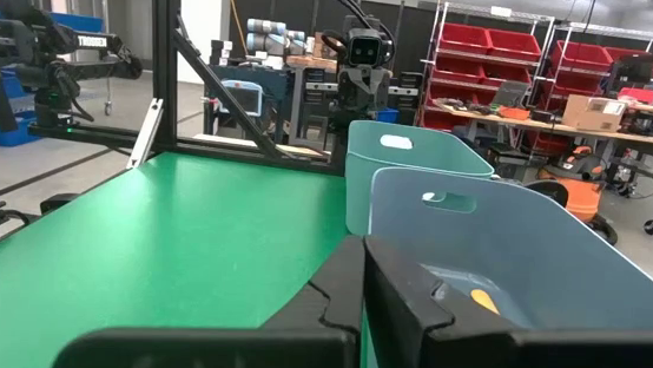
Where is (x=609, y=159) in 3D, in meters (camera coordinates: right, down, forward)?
(2.156, -0.183, 2.903)

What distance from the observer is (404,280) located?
7.6 centimetres

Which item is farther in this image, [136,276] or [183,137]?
[183,137]

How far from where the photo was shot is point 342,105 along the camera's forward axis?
57.1 centimetres

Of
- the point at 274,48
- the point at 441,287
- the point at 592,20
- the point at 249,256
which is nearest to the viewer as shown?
the point at 441,287

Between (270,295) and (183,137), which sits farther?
(183,137)

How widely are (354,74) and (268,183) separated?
0.764 ft

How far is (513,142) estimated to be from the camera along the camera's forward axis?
3094 mm

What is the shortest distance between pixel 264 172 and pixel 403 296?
2.144ft

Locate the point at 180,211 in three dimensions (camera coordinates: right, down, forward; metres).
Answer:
(-0.198, 0.038, 0.517)

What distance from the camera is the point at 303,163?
745mm

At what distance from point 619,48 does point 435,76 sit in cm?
167.2

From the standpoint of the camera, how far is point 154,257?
406 mm

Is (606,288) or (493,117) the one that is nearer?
(606,288)

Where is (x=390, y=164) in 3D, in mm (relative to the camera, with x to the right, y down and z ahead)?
(72, -22, 432)

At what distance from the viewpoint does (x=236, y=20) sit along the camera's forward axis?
4157 millimetres

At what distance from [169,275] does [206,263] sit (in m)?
0.041

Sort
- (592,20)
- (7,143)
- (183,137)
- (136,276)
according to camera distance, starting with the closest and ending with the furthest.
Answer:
(136,276) → (183,137) → (7,143) → (592,20)

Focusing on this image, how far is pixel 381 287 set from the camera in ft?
0.271

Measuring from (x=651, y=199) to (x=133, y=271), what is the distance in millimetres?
4531

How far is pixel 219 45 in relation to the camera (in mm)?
2693

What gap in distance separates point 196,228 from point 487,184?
348 mm

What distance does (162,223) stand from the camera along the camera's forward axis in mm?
478
